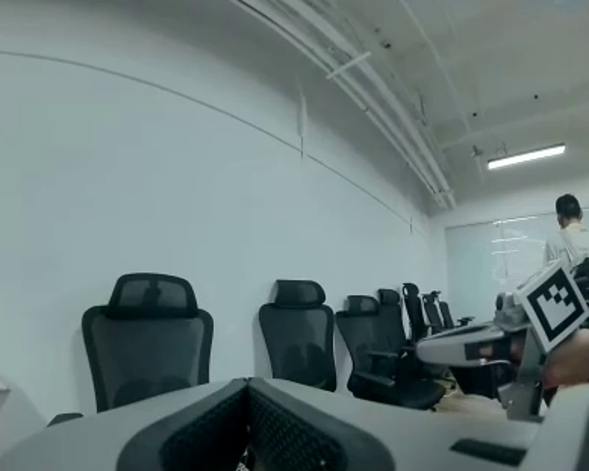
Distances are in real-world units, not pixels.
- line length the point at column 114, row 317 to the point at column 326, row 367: 1.14 meters
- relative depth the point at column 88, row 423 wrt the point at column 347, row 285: -1.85 meters
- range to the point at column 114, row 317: 0.61 meters
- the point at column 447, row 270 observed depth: 4.05 meters
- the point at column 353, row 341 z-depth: 1.60 meters
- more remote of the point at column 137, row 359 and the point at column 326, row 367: The point at column 326, row 367
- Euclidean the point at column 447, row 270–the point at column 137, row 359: 4.86 meters
